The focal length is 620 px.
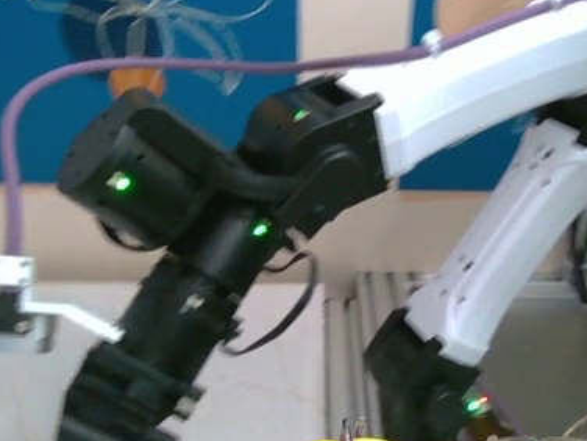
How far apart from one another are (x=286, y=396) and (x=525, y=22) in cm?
42.8

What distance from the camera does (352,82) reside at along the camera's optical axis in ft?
1.25

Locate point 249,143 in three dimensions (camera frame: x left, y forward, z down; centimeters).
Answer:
(2.6, 37.7, -4.6)

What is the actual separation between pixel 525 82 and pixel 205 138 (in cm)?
20.2

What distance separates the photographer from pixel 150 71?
0.72 meters

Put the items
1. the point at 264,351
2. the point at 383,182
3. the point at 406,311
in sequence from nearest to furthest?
the point at 383,182 < the point at 406,311 < the point at 264,351

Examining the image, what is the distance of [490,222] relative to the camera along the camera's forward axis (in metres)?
0.47

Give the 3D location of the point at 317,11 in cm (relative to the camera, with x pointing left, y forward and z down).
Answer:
(-2.8, 68.5, -22.9)

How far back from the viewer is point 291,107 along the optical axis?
36.6 cm

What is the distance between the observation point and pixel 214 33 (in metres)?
0.70

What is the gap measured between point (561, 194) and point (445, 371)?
0.16 m

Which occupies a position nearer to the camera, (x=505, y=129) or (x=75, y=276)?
(x=505, y=129)

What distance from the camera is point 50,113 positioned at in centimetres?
75.4

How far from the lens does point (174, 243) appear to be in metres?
0.35

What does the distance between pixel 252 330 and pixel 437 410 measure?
31.3 cm

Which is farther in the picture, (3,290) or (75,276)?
(75,276)

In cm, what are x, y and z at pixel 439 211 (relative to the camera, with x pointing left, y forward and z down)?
(-19.1, 79.3, -1.1)

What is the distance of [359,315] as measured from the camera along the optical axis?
30.34 inches

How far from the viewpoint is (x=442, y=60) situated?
0.38 meters

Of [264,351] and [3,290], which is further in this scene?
[264,351]

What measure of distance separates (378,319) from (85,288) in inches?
15.04

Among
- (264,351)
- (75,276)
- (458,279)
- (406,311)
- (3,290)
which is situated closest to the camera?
(3,290)
